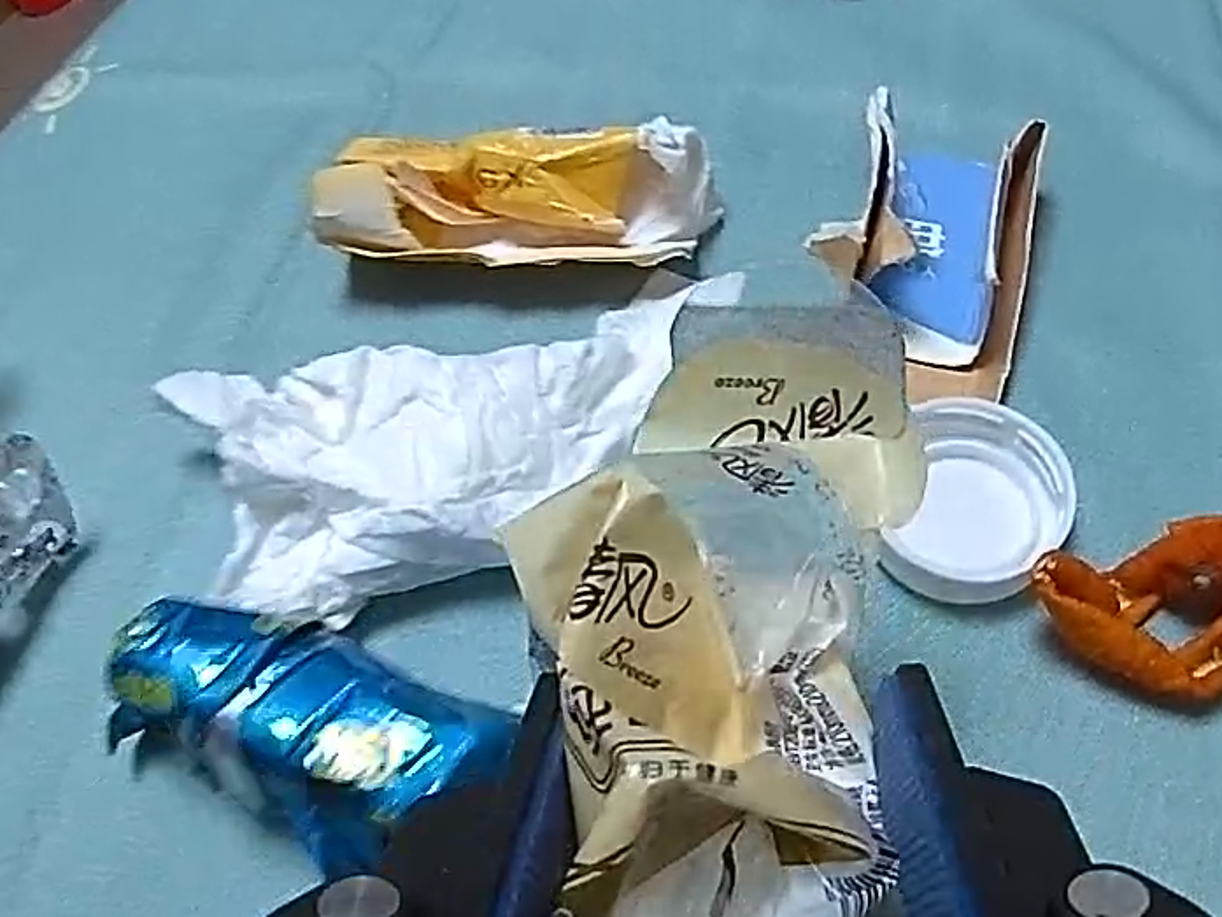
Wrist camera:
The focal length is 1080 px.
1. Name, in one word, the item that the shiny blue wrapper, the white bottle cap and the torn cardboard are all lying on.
Tablecloth
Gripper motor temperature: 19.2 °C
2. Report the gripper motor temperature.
The gripper motor temperature is 19.2 °C.
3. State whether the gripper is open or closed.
The gripper is open, with its jaws apart on either side of the cream wrapper.
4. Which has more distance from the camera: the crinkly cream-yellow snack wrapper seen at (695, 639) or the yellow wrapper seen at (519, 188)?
Farther: the yellow wrapper
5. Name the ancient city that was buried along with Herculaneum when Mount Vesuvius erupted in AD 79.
Pompeii
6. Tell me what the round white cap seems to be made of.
White plastic
